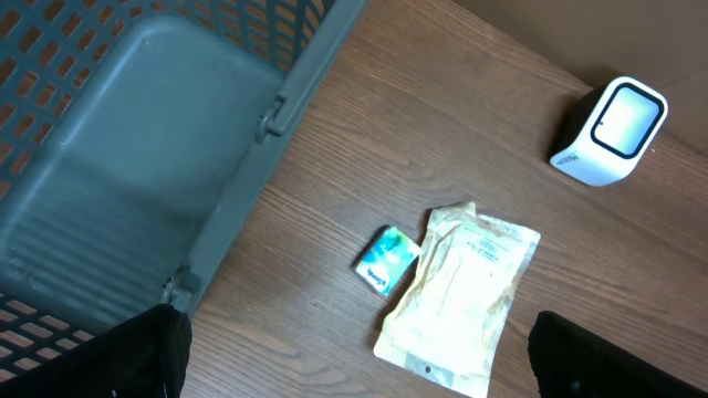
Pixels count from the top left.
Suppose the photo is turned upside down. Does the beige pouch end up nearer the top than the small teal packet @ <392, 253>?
yes
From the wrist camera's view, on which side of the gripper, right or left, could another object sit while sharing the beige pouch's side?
right
